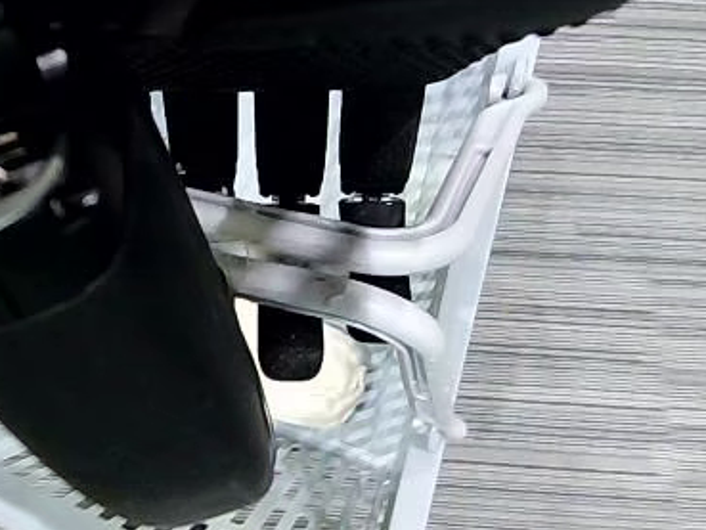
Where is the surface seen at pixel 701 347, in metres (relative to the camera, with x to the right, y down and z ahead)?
(0.357, 0.087, 0.685)

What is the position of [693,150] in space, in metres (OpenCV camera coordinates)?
(0.382, -0.131, 0.753)

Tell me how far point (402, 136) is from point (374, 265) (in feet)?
0.083

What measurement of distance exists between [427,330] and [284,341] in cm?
3.2

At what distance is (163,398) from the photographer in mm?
70

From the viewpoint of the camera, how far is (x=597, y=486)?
631mm

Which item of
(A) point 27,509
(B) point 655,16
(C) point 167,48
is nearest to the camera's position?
(C) point 167,48

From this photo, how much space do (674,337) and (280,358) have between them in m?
0.654

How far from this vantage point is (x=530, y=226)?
0.701 meters

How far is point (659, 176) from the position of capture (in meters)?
0.738

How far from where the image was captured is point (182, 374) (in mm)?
70

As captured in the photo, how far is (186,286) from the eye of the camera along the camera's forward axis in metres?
0.065

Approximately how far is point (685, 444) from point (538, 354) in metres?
0.162

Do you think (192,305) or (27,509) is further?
(27,509)

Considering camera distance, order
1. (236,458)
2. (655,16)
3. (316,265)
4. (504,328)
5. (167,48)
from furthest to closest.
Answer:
1. (655,16)
2. (504,328)
3. (316,265)
4. (236,458)
5. (167,48)

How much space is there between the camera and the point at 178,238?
64mm

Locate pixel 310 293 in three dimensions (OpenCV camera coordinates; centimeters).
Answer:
(-0.8, 0.5, 10.7)

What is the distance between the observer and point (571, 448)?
0.638 m

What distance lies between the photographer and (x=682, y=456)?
25.61 inches

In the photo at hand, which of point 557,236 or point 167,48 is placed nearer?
point 167,48

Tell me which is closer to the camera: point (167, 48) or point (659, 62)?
point (167, 48)

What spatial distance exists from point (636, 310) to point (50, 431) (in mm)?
707

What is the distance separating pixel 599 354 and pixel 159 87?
2.197 ft
